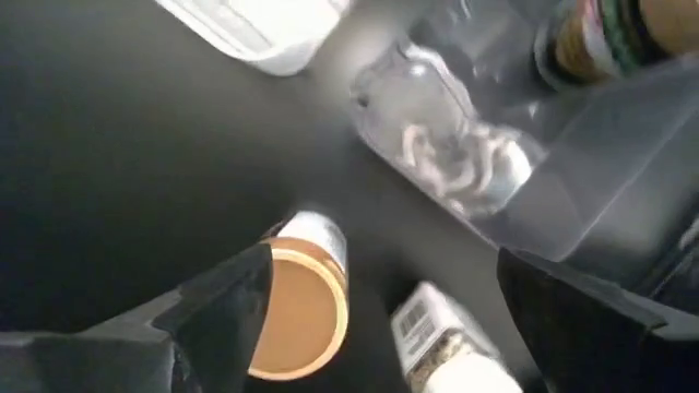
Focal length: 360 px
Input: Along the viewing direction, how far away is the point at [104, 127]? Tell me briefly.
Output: Estimated at 247 mm.
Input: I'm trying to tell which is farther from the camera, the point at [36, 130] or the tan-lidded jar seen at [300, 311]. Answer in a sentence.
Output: The point at [36, 130] is farther.
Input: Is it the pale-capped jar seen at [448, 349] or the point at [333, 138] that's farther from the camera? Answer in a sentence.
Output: It's the point at [333, 138].
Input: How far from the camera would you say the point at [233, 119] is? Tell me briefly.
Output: Depth: 248 mm.
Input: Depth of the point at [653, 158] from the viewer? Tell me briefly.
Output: Roughly 254 mm.
